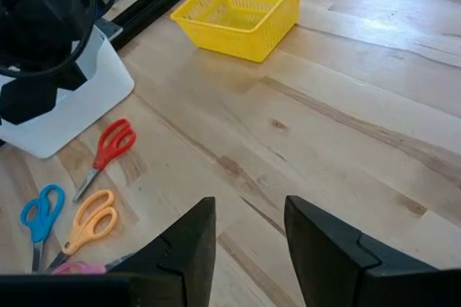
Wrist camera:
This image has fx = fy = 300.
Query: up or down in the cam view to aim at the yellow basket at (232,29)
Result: Up
